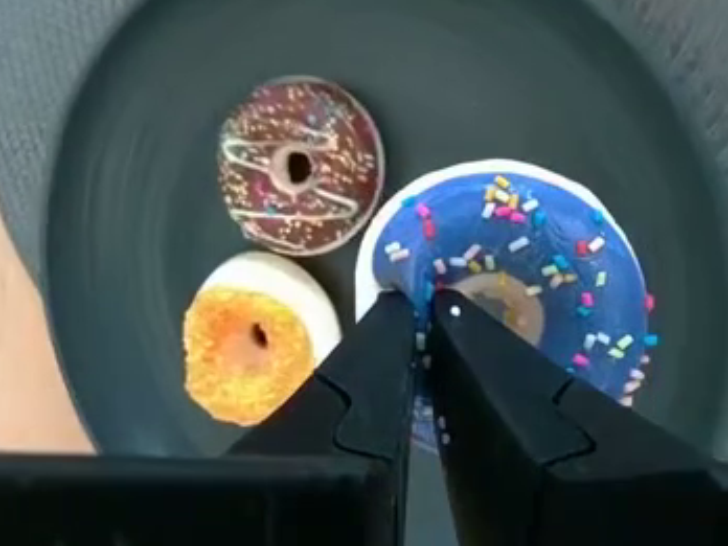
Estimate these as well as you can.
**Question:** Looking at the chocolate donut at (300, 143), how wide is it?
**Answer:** Roughly 47 mm.

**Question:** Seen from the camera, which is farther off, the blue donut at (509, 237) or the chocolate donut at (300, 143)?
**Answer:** The chocolate donut.

